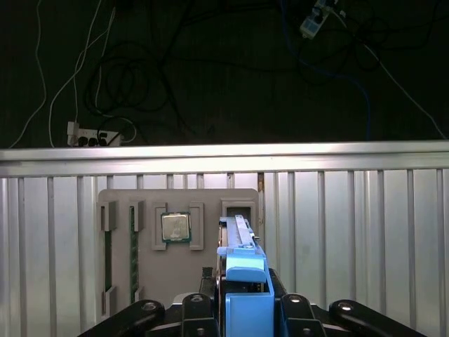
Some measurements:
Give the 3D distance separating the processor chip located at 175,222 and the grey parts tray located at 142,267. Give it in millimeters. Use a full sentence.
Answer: A string stretched from the processor chip located at 175,222 to the grey parts tray located at 142,267 would measure 75mm.
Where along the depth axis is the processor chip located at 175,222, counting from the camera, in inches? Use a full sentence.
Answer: Along the camera's viewing axis, the processor chip located at 175,222 is 13.6in out.
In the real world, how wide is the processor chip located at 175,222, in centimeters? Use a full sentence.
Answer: The estimated width of the processor chip located at 175,222 is 3.4cm.
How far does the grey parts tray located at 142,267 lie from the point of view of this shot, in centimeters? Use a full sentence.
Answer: Seen from the camera, the grey parts tray located at 142,267 lies at a depth of 35.6cm.
